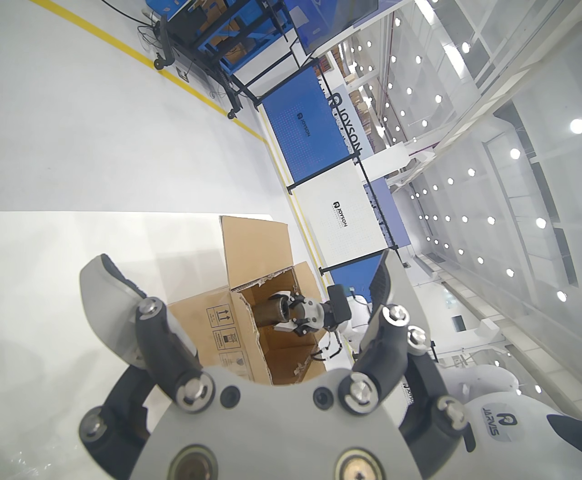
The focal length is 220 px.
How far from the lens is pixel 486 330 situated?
15.969 ft

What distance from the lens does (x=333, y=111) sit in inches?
122.36

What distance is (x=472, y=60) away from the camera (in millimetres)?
3346

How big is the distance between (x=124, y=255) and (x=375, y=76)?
737.3 cm

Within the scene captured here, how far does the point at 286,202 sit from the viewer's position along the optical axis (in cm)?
319.8

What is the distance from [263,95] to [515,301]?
7137 mm

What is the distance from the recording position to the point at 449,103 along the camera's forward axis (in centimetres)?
421.1

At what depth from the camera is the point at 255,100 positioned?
3.365 m

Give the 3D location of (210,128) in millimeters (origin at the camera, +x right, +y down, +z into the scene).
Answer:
(-645, -1101, 2049)

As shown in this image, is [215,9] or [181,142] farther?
[215,9]

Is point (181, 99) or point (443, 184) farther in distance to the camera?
point (443, 184)

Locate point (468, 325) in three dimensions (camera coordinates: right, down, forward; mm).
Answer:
(5094, 2180, 5579)

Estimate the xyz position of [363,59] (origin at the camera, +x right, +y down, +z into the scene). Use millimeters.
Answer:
(2208, -4766, 5373)

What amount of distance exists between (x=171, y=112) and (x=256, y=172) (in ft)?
3.831

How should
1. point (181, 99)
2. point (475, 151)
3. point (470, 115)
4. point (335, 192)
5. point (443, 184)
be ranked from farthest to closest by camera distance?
point (443, 184), point (475, 151), point (470, 115), point (335, 192), point (181, 99)

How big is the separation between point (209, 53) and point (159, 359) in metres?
2.994

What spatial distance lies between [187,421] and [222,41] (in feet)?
10.024

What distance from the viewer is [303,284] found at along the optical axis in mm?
642

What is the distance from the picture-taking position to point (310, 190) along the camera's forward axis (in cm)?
328.6

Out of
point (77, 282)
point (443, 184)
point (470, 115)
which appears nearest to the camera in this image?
point (77, 282)

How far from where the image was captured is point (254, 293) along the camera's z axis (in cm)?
66.9

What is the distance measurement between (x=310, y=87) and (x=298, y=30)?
4.012 ft

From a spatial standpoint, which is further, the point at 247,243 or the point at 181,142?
the point at 181,142
